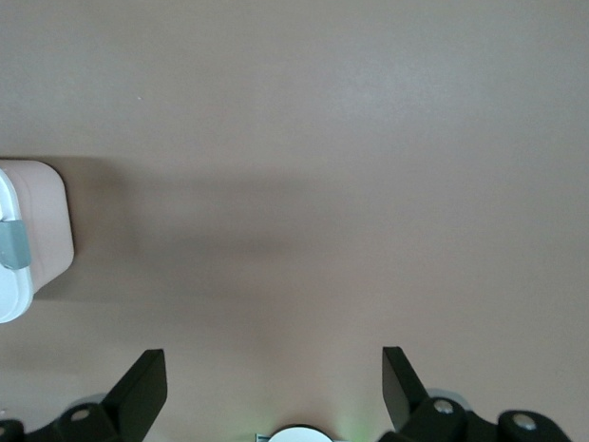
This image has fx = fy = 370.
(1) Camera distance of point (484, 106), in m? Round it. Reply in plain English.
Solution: Point (484, 106) appears at a camera distance of 0.52m.
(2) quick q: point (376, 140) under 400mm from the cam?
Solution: No.
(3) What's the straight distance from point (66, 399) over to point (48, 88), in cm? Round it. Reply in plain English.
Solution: distance from point (66, 399) to point (48, 88) is roughly 59cm
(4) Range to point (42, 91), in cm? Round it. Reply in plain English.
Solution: Relative to the camera, point (42, 91) sits at a depth of 58cm.
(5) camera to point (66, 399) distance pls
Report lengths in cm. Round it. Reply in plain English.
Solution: Relative to the camera, point (66, 399) sits at a depth of 74cm.
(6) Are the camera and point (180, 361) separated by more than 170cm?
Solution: No.
